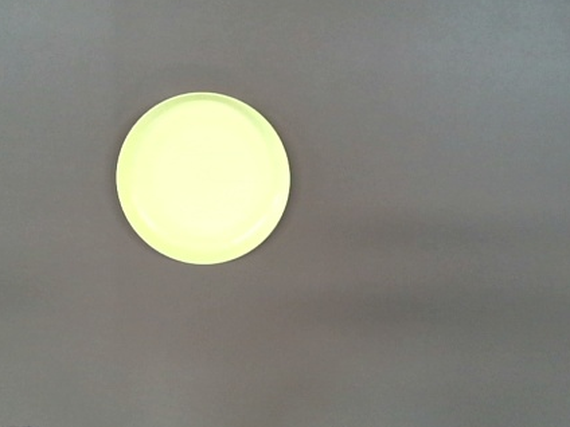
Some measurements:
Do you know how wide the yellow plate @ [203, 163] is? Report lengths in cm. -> 18.4
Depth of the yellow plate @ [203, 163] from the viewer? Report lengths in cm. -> 56.1
